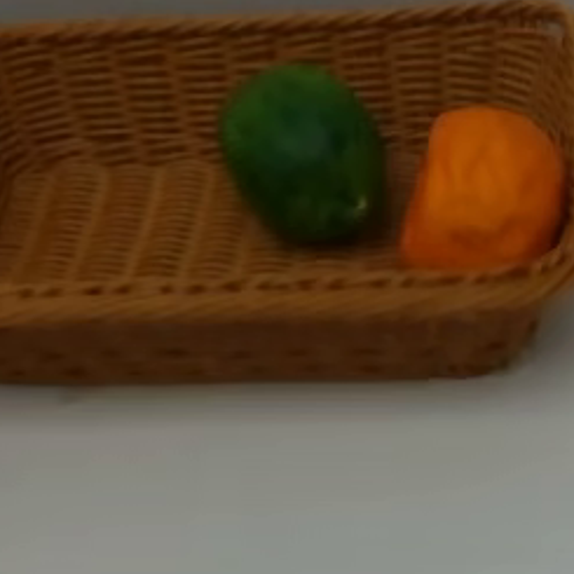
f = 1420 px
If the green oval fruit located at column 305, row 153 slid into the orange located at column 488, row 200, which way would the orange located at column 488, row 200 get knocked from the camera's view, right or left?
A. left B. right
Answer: B
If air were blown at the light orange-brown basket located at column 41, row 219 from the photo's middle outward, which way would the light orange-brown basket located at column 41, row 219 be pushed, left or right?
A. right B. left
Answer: B
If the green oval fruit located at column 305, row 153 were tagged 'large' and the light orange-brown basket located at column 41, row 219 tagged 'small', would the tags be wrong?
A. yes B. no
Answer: A
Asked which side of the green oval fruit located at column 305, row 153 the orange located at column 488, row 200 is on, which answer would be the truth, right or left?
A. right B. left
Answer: A
